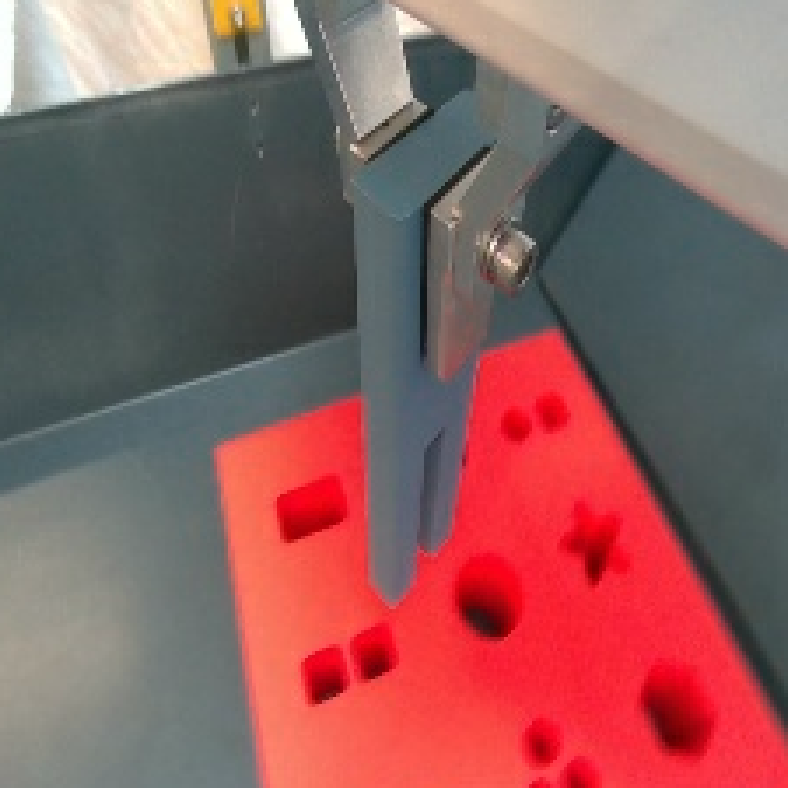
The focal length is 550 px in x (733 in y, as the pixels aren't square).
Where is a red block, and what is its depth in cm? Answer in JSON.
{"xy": [558, 688], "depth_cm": 25.9}
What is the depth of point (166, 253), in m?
0.359
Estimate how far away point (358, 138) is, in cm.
12.2
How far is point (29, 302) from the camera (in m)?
0.341
